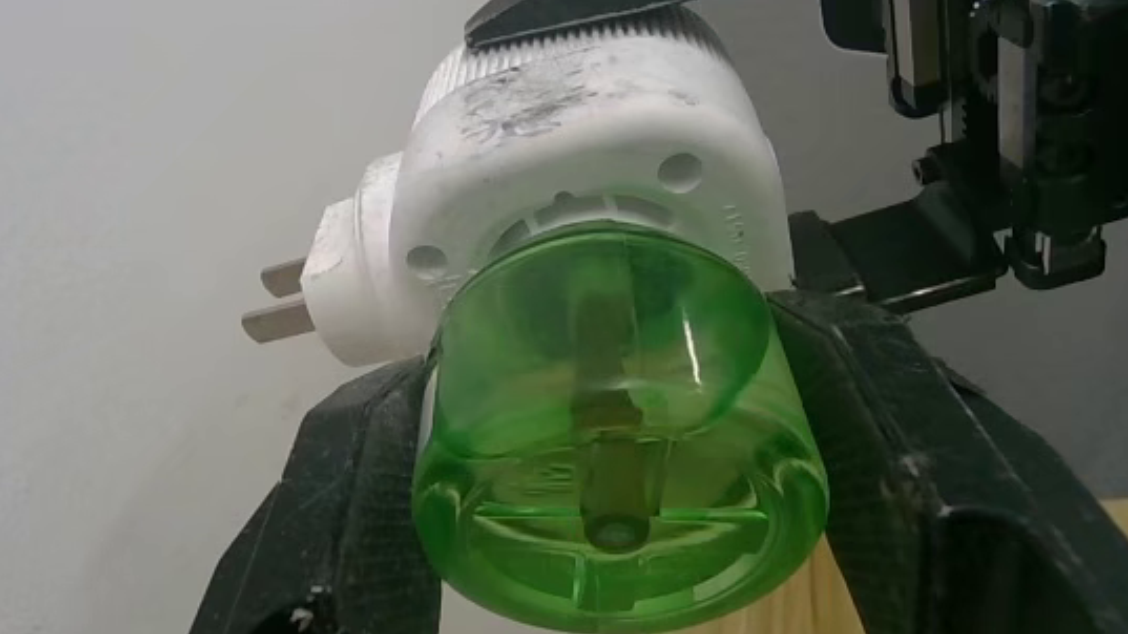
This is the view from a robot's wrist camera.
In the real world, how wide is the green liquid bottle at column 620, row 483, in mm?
roughly 38mm
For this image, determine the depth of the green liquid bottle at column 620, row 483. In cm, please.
roughly 8.0cm
